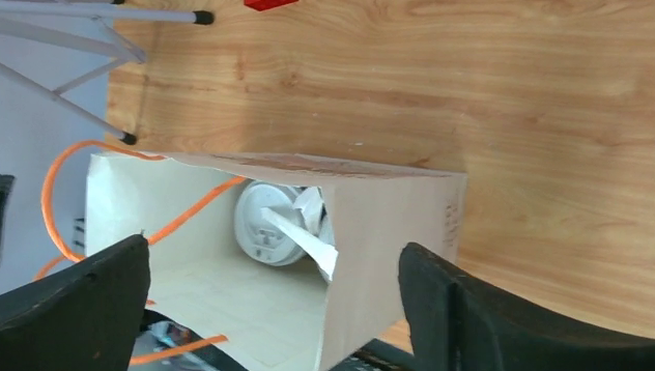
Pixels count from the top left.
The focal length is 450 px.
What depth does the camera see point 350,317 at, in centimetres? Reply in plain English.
The camera sees point 350,317 at a depth of 26.5 cm.
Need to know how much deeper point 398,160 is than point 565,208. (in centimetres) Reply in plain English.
From the camera, point 398,160 is more distant than point 565,208 by 7.9 cm.
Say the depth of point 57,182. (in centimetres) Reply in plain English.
The z-distance from the camera to point 57,182 is 79.9 cm.
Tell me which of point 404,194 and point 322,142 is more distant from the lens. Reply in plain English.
As for point 404,194 and point 322,142, the farther away is point 322,142.
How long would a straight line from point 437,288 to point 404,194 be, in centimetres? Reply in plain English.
The actual distance between point 437,288 and point 404,194 is close to 20.8 cm.
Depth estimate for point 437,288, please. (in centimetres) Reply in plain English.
The range from the camera to point 437,288 is 10.8 cm.
